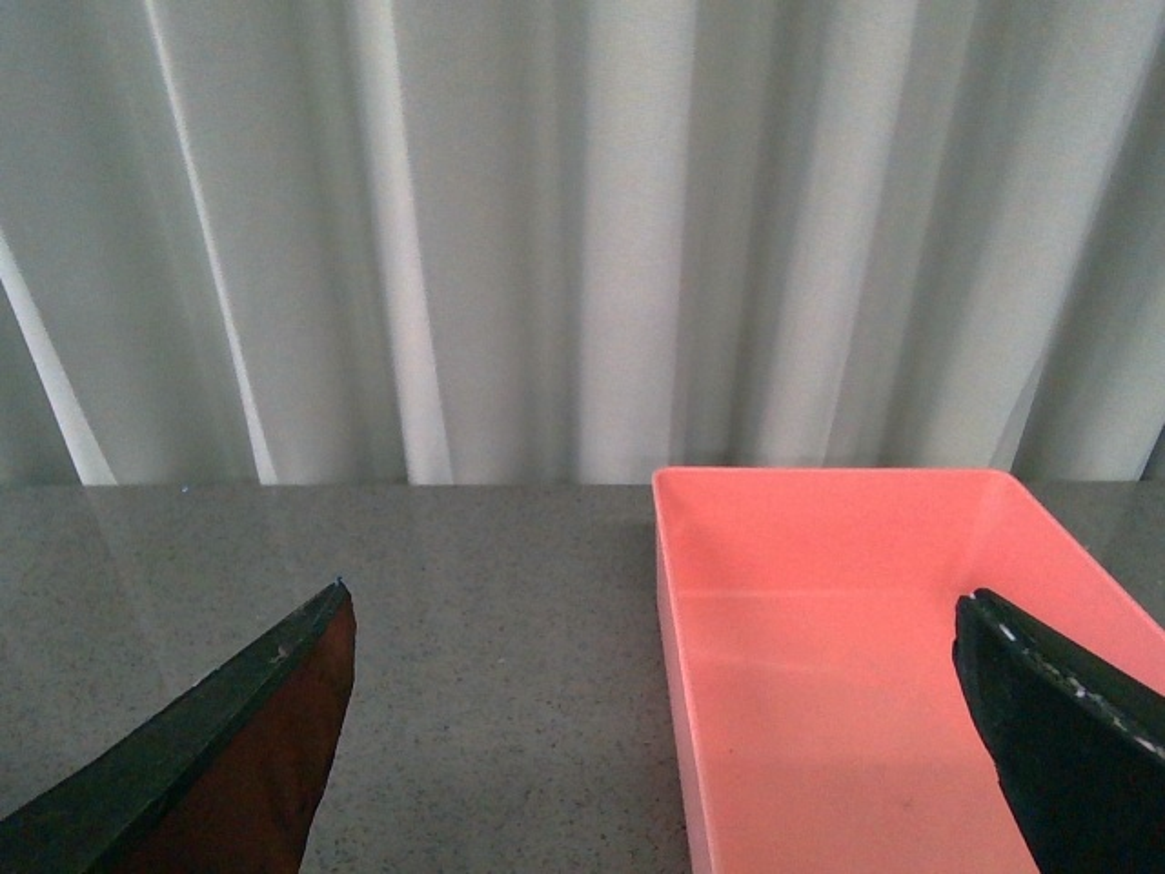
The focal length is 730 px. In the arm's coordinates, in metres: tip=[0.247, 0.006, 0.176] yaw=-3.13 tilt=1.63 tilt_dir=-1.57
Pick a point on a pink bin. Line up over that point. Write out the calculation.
Pink bin: at (834, 756)
Going straight down, the gripper lands: below the image
Error right in the image ≈ 0.131 m
Error up in the image ≈ 0.210 m
Image right, in the arm's axes = (cos(yaw), sin(yaw)) = (cos(-3.13), sin(-3.13)) = (-1.000, -0.012)
Image up, in the arm's axes = (-sin(yaw), cos(yaw)) = (0.012, -1.000)
Move = error right · image right + error up · image up = 0.131 · (-1.000, -0.012) + 0.210 · (0.012, -1.000) = (-0.128, -0.212) m
New position = tip + move = (0.247, 0.006) + (-0.128, -0.212) = (0.119, -0.206) m
Distance to move = √((-0.128)² + (-0.212)²) = 0.248 m
Already lined up (within 0.02 m)? 0.248 ≥ 0.02, so no
